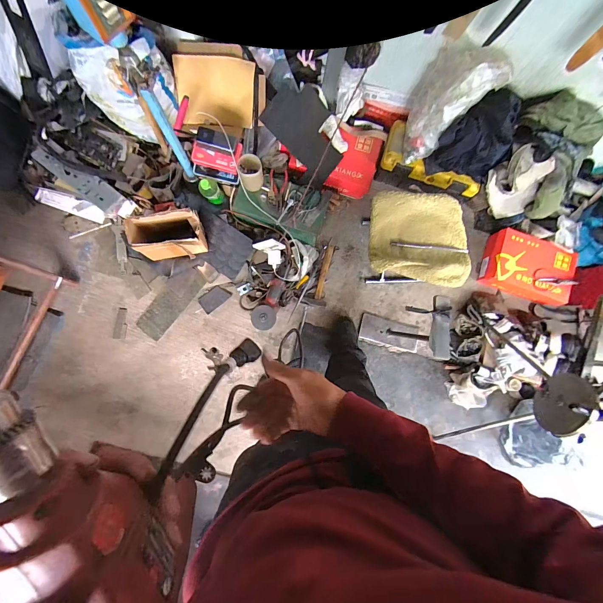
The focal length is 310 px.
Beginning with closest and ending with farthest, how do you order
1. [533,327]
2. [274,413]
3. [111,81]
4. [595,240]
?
1. [274,413]
2. [111,81]
3. [595,240]
4. [533,327]

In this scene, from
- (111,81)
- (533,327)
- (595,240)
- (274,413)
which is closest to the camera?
(274,413)

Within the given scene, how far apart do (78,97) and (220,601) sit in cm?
124.5

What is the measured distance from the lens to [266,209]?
106.2 cm

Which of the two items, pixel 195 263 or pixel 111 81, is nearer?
pixel 111 81

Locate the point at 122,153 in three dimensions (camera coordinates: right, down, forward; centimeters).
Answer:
(-58.7, -48.8, 102.5)

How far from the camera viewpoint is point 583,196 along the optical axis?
3.343 ft

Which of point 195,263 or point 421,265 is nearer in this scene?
point 421,265

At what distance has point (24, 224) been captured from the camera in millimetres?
1075

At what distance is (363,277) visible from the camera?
1.24 m

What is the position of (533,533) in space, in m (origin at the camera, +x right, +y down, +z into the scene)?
(0.196, 0.196, 0.263)

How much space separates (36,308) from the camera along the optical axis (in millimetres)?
1081

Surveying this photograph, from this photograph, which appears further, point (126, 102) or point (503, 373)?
point (503, 373)

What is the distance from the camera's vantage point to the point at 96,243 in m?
1.12

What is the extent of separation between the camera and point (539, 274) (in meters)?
1.10

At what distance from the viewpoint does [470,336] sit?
1.18 meters

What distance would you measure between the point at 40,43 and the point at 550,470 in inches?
79.59

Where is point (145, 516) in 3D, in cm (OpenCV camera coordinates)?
(-10.2, 14.0, 20.3)

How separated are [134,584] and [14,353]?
118.0cm

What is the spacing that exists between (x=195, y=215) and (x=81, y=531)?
0.96 m

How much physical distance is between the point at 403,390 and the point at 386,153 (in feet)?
2.89

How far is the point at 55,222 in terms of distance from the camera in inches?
43.29

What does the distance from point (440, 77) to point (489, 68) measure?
128mm
